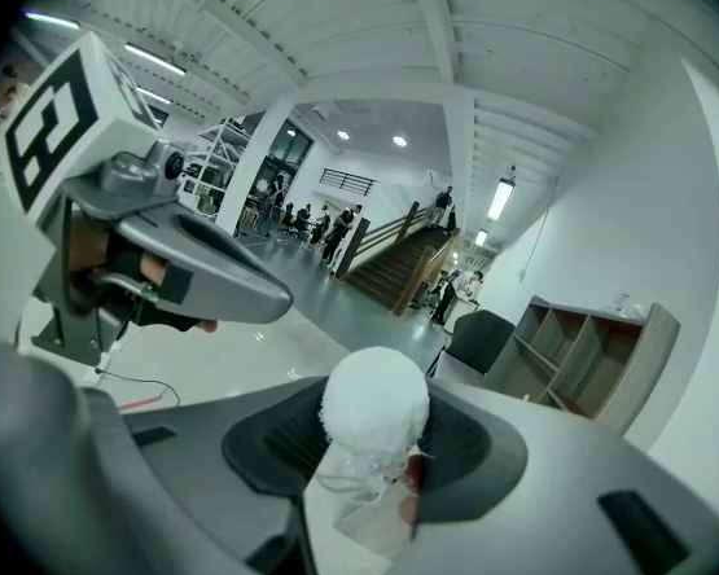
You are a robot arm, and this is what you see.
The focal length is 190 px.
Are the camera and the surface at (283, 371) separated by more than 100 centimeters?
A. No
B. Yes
B
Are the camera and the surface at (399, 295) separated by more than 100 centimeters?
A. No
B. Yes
B
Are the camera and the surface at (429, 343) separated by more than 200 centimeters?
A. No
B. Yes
B
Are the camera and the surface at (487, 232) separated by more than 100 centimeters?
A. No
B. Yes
B
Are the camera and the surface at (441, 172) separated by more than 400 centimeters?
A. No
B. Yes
B
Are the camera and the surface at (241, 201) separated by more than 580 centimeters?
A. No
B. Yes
A
